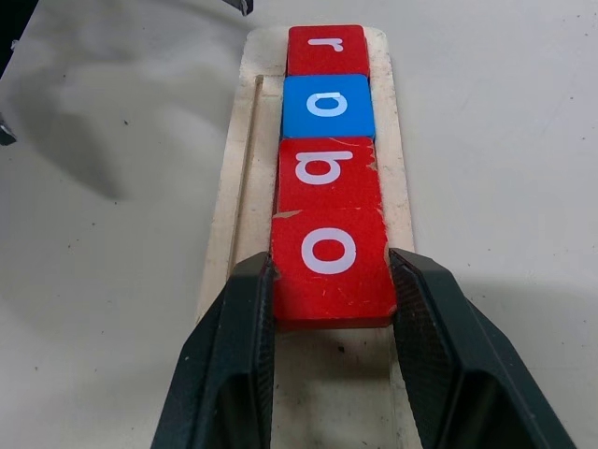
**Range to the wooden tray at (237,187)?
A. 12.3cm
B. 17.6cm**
A. 12.3cm

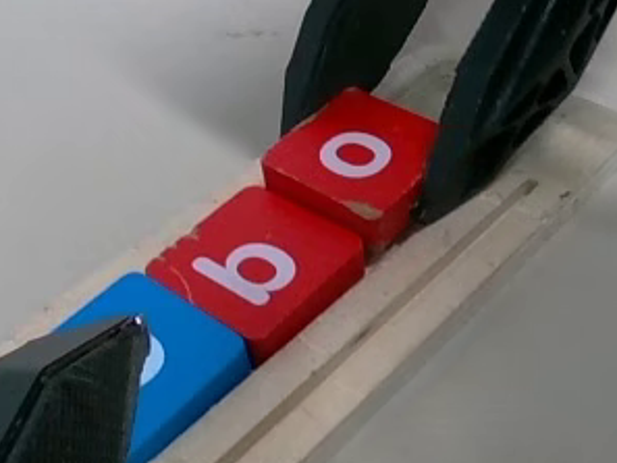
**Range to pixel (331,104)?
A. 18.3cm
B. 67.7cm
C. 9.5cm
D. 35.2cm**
A. 18.3cm

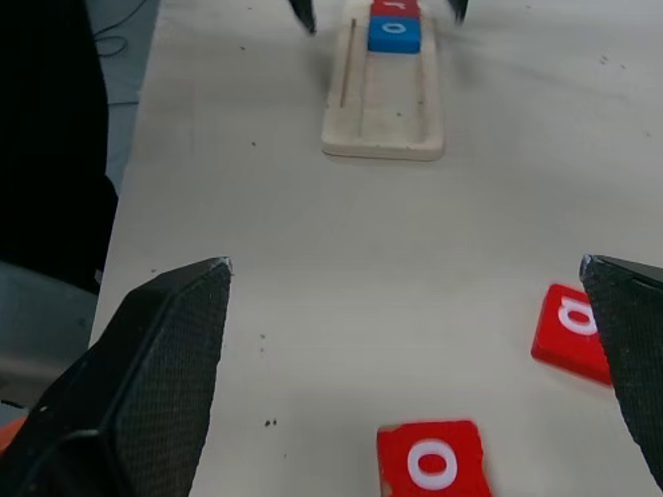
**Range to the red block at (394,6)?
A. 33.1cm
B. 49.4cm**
A. 33.1cm

